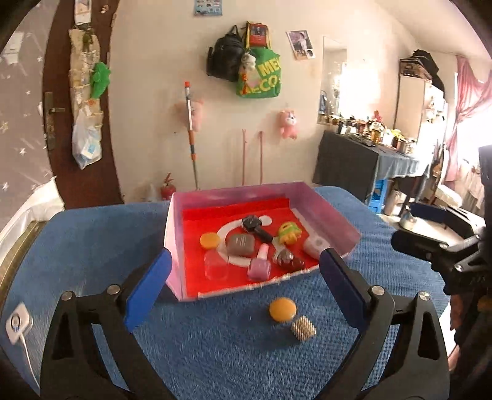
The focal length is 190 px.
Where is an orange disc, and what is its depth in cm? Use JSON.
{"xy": [209, 240], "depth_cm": 33.4}
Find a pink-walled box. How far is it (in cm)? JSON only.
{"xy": [326, 209], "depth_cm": 37.8}
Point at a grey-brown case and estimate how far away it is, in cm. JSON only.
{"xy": [240, 245], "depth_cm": 32.6}
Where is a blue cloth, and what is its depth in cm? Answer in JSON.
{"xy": [215, 354], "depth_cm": 17.0}
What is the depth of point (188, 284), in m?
0.259
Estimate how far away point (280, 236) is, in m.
0.348
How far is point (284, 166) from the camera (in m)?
1.659
